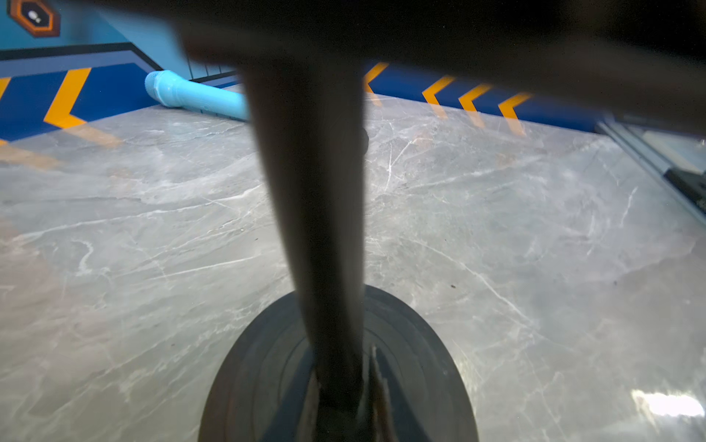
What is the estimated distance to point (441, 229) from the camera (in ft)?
0.699

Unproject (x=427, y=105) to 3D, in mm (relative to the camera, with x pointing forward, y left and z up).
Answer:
(509, -167, 213)

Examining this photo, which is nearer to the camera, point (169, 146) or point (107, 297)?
point (107, 297)

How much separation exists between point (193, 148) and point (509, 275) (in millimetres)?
346

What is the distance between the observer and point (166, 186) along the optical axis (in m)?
0.235

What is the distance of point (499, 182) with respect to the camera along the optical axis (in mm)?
282

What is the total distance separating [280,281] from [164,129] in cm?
30.4

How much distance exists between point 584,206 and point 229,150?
15.54 inches

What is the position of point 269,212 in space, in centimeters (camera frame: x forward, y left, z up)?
(21.6, 6.7, 0.3)

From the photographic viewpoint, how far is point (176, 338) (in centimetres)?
13.2

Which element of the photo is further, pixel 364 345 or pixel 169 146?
pixel 169 146

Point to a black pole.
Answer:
(317, 192)

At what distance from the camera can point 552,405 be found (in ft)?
0.390

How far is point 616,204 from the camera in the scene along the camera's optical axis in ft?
0.855

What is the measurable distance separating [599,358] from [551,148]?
333mm

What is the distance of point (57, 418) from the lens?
0.104 metres

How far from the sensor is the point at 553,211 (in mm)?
244
